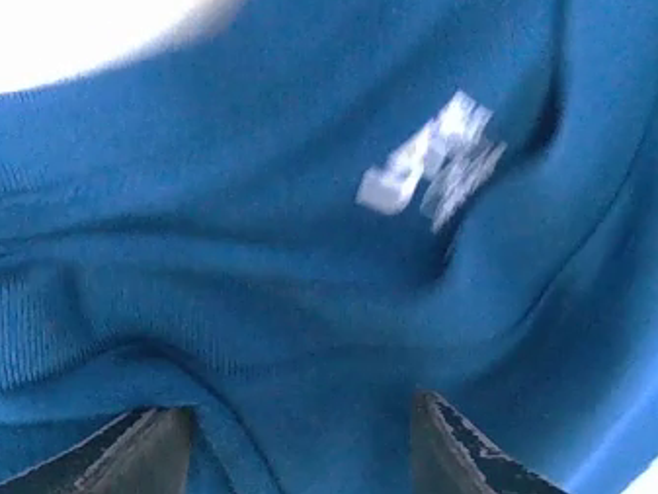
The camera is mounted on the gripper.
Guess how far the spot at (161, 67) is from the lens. Looks like 4.8 inches.
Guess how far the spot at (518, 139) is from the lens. Looks like 5.3 inches.
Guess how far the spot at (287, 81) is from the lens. Looks like 4.9 inches.
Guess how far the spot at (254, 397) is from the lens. Looks like 5.8 inches.
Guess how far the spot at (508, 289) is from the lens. Looks like 5.7 inches.
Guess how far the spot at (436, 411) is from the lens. Looks like 5.1 inches.
